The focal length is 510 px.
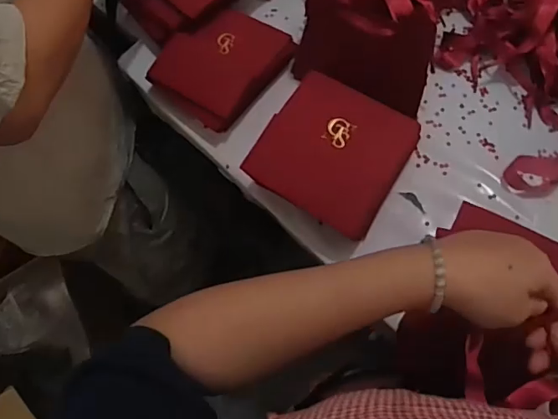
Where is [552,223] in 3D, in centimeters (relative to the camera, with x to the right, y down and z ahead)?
(30.3, 2.2, 51.1)

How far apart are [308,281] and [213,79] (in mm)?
358

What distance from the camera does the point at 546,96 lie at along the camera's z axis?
54.6 centimetres

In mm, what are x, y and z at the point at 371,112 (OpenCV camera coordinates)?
(101, -103, 543)

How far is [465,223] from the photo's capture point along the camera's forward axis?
1.639 ft

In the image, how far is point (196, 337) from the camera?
32.4 cm

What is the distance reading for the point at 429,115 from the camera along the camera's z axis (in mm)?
583

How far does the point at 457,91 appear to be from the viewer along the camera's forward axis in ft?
1.918

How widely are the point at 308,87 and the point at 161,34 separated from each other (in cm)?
24.5

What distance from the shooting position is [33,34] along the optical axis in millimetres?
377

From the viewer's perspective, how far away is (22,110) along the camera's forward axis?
38.1 centimetres

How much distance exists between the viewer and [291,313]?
317 mm

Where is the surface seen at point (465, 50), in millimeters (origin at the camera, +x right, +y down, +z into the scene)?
(239, -191, 592)

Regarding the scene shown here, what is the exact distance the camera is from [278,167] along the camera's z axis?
534mm
